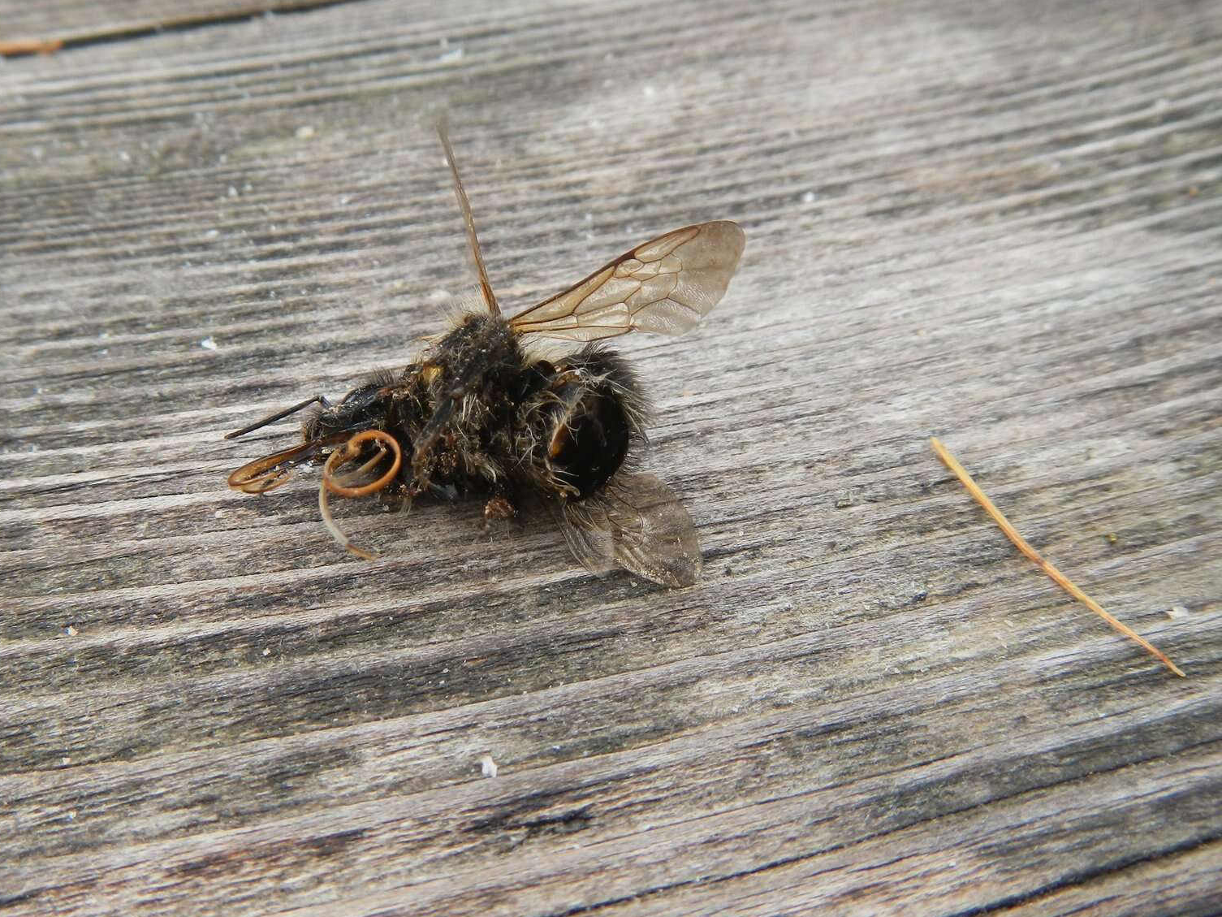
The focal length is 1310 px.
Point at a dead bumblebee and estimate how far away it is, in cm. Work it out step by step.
Position in the image: (525, 407)
Edge pixels: (246, 491), (735, 267)
Size in pixels = √((735 - 246)² + (491 - 267)²) = 538 px
Physical size ≈ 2.2 cm
Distance from the camera = focal length · physical size / size in pixels = 1310 · 2.2 / 538 = 5.4 cm
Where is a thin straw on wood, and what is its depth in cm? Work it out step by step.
Position in the image: (1039, 560)
Edge pixels: (930, 443), (1182, 676)
Size in pixels = √((1182 - 930)² + (676 - 443)²) = 343 px
Physical size ≈ 1.3 cm
Distance from the camera = focal length · physical size / size in pixels = 1310 · 1.3 / 343 = 5.0 cm
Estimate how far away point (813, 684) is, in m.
0.046
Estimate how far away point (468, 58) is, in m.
0.071
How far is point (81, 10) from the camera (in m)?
0.073
